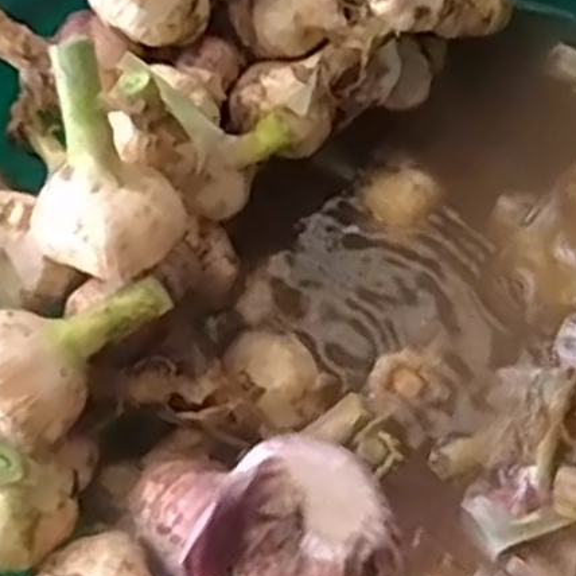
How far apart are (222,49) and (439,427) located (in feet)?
0.718

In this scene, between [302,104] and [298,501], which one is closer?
[298,501]

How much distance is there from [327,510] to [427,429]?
0.195 m

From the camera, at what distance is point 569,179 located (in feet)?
1.766

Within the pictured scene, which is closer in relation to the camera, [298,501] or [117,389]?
[298,501]

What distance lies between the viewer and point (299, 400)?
48.7cm

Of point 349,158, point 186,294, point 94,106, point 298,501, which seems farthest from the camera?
point 349,158

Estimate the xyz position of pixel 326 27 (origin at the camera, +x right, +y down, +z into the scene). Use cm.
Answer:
(1.9, -13.2, 48.3)

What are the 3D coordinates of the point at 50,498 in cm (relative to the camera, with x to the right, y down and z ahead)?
(-9.9, 8.8, 41.5)

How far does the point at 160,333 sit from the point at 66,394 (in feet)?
0.199

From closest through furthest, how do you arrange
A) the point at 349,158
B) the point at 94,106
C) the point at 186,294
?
the point at 94,106, the point at 186,294, the point at 349,158

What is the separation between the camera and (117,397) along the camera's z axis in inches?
18.19

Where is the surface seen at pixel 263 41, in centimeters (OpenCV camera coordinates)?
(-1.3, -12.8, 49.6)

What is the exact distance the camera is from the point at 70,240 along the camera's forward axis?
16.19 inches

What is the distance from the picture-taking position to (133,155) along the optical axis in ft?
1.458

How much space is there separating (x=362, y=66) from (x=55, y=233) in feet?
0.597

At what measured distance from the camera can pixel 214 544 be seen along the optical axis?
0.289 metres

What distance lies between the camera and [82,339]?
422 millimetres

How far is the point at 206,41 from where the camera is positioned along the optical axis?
483mm

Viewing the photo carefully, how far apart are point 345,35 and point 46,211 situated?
179 millimetres

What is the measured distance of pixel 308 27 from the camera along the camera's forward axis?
1.592 feet

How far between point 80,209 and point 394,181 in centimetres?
19.4

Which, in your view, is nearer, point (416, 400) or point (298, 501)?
point (298, 501)
